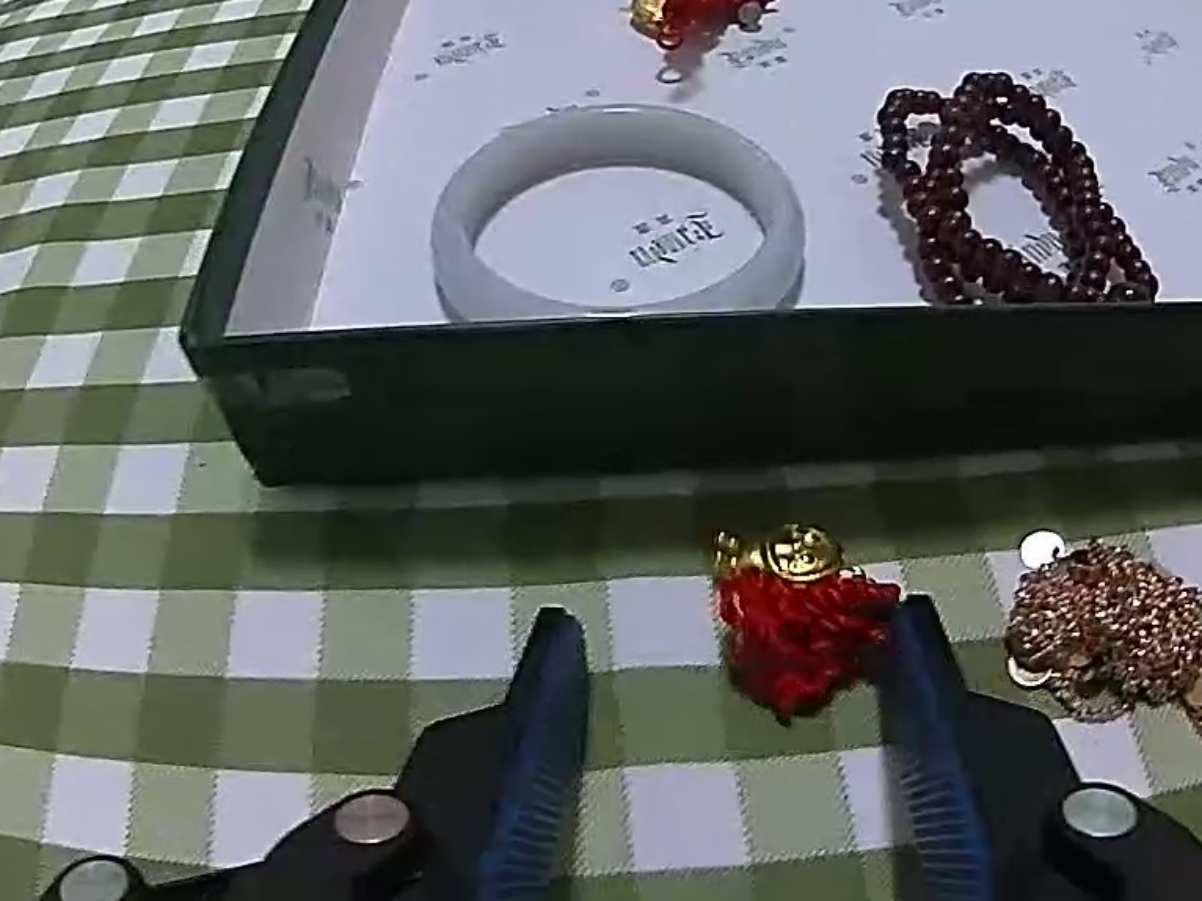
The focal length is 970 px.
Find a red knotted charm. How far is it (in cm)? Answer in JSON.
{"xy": [799, 616], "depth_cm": 12.7}
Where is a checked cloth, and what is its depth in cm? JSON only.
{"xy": [76, 636], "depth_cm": 12.0}
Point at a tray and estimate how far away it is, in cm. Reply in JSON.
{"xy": [1157, 7], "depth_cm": 27.5}
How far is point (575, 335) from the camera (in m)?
0.119
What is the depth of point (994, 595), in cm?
13.8
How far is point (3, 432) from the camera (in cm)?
14.3
